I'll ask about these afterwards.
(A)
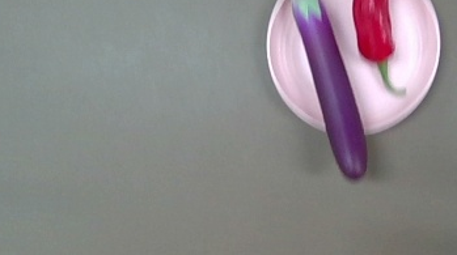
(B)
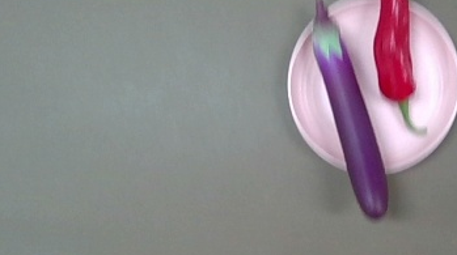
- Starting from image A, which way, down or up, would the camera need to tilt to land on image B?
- up
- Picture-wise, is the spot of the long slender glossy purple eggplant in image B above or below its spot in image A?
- below
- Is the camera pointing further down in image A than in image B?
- yes
